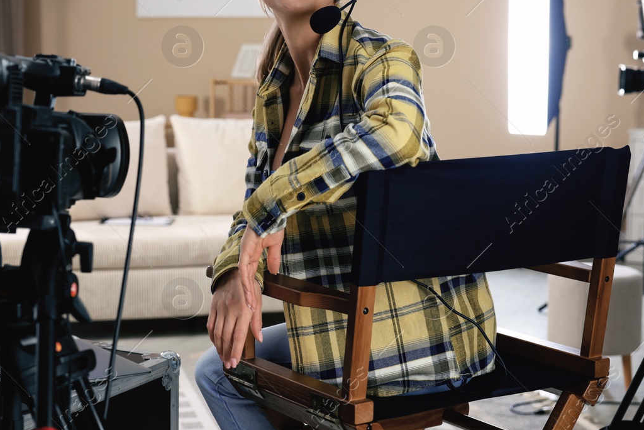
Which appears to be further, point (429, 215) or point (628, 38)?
point (628, 38)

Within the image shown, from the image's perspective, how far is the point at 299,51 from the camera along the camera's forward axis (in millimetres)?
1450

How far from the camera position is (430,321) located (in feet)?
4.19

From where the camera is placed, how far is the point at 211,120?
3935mm

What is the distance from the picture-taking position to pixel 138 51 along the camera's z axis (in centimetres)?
603

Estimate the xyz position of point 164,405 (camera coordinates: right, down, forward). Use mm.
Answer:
(-320, 386, 1686)

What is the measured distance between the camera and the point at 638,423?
1.55 metres

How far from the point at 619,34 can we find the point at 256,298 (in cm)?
491

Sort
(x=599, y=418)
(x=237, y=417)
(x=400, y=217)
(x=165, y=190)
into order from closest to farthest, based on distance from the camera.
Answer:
(x=400, y=217) < (x=237, y=417) < (x=599, y=418) < (x=165, y=190)

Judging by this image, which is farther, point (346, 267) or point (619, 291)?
point (619, 291)

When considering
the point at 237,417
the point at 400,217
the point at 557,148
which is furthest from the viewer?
the point at 557,148

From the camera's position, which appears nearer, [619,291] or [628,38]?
[619,291]

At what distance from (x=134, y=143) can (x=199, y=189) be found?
0.36m

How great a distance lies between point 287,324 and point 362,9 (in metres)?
4.74

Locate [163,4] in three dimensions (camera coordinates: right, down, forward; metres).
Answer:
(-1.17, -1.55, 5.95)

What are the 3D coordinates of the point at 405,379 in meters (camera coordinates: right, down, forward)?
(0.13, 0.25, 1.25)

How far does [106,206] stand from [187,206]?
36cm

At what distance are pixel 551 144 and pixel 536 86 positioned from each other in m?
0.42

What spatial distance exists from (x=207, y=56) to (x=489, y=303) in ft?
16.2

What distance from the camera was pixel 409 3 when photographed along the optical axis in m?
5.72

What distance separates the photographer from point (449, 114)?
579 centimetres

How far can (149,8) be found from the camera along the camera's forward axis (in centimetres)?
596

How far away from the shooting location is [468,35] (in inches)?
224
